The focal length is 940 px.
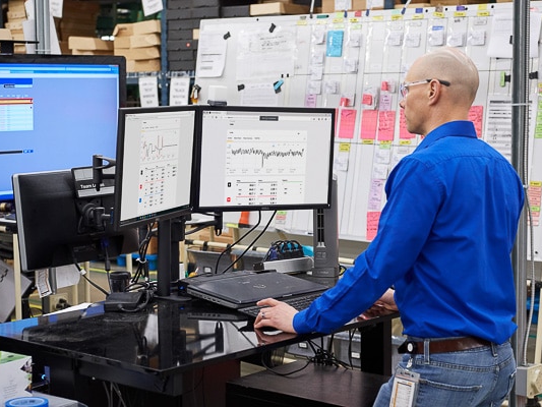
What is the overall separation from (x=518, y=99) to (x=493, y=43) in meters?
1.60

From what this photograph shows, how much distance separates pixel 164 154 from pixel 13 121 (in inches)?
43.0

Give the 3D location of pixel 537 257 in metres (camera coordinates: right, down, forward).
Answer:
(1.35, 0.28, 4.74)

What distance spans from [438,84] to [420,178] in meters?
0.28

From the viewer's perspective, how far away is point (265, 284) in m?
2.84

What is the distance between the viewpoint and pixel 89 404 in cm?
247

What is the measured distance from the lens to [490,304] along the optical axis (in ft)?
7.62

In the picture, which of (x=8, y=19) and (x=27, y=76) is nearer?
(x=27, y=76)

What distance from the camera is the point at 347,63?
5.63 meters

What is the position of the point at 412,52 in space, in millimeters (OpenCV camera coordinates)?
(812, -867, 5391)

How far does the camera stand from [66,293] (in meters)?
5.03

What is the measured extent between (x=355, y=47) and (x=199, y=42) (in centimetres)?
127

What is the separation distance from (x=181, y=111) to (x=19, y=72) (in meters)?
1.02

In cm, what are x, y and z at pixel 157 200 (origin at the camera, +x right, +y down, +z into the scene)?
(-32, -1, 265)

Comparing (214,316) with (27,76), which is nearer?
(214,316)

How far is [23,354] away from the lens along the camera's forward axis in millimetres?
2436

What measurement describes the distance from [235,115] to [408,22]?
8.75ft

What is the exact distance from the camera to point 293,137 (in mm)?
3148

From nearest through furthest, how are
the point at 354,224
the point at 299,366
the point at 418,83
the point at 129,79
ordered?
the point at 418,83
the point at 299,366
the point at 354,224
the point at 129,79

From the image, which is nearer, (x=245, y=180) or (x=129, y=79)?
(x=245, y=180)

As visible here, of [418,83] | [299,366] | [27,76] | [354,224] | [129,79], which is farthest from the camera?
[129,79]

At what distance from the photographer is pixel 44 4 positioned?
4.15 meters

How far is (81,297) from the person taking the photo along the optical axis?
16.0ft
